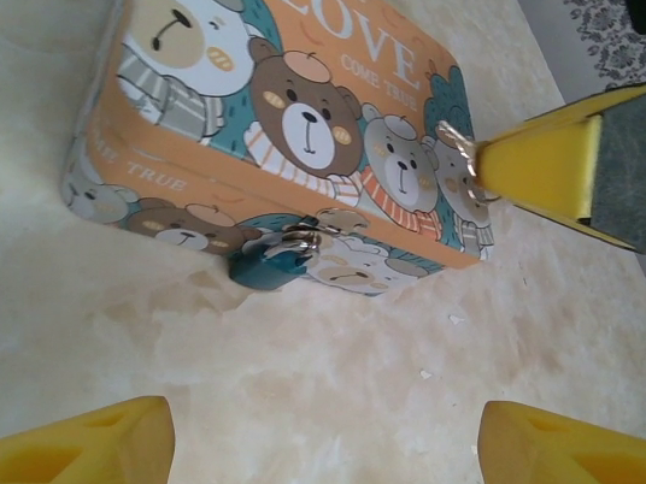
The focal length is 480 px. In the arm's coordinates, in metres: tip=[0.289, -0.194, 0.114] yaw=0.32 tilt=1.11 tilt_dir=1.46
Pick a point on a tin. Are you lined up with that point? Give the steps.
Tin: at (307, 102)
Where the gripper would land if lowered vertically: (136, 457)
Error right in the picture ≈ 0.010 m
Error up in the picture ≈ 0.113 m
Picture right, in the arm's axes = (cos(yaw), sin(yaw)) = (cos(0.32), sin(0.32)) = (0.949, 0.315)
Picture up, in the arm's axes = (-sin(yaw), cos(yaw)) = (-0.315, 0.949)
Move = error right × picture right + error up × picture up = 0.010 × (0.949, 0.315) + 0.113 × (-0.315, 0.949) = (-0.026, 0.110) m
New position = tip + move = (0.289, -0.194) + (-0.026, 0.110) = (0.263, -0.084) m
Distance to move = √((-0.026)² + 0.110²) = 0.113 m
Lined up (within 0.02 m)? 0.113 ≥ 0.02, so no
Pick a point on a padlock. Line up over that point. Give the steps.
Padlock: at (268, 266)
Where the gripper would land if lowered vertically: (136, 457)
Error right in the picture ≈ 0.032 m
Error up in the picture ≈ 0.075 m
Picture right, in the arm's axes = (cos(yaw), sin(yaw)) = (cos(0.32), sin(0.32)) = (0.949, 0.315)
Picture up, in the arm's axes = (-sin(yaw), cos(yaw)) = (-0.315, 0.949)
Move = error right × picture right + error up × picture up = 0.032 × (0.949, 0.315) + 0.075 × (-0.315, 0.949) = (0.007, 0.081) m
New position = tip + move = (0.289, -0.194) + (0.007, 0.081) = (0.296, -0.113) m
Distance to move = √(0.007² + 0.081²) = 0.081 m
Lined up to begin with (within 0.02 m)? 0.081 ≥ 0.02, so no
